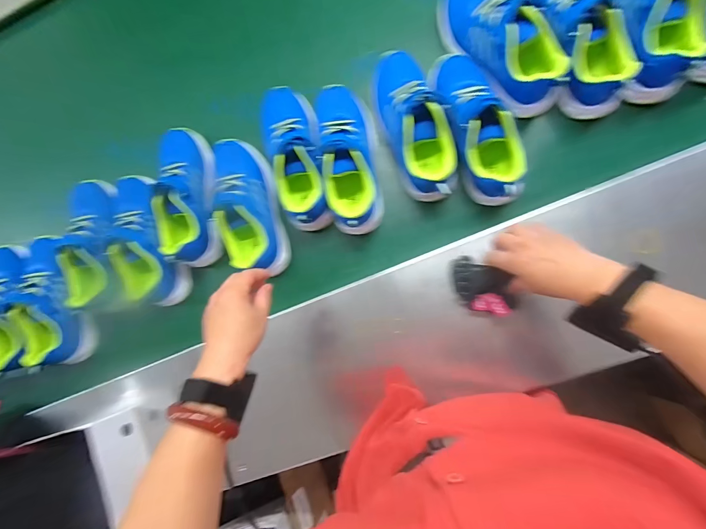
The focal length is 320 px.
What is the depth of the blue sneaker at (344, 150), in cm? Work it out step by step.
Edge pixels: (337, 85), (358, 235)
Actual size parallel to the image plane ≈ 24.3 cm
Apparent size = √((358 - 337)² + (235 - 85)²) = 151 px
Distance = focal length × actual size / apparent size = 320 × 24.3 / 151 = 51.5 cm
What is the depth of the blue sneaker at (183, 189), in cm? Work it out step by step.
Edge pixels: (176, 128), (192, 267)
Actual size parallel to the image plane ≈ 24.0 cm
Apparent size = √((192 - 176)² + (267 - 128)²) = 140 px
Distance = focal length × actual size / apparent size = 320 × 24.0 / 140 = 54.9 cm
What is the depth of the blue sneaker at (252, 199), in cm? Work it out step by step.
Edge pixels: (236, 139), (272, 276)
Actual size parallel to the image plane ≈ 23.4 cm
Apparent size = √((272 - 236)² + (276 - 139)²) = 142 px
Distance = focal length × actual size / apparent size = 320 × 23.4 / 142 = 52.7 cm
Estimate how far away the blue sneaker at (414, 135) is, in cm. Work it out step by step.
Edge pixels: (385, 52), (444, 199)
Actual size parallel to the image plane ≈ 24.1 cm
Apparent size = √((444 - 385)² + (199 - 52)²) = 158 px
Distance = focal length × actual size / apparent size = 320 × 24.1 / 158 = 48.8 cm
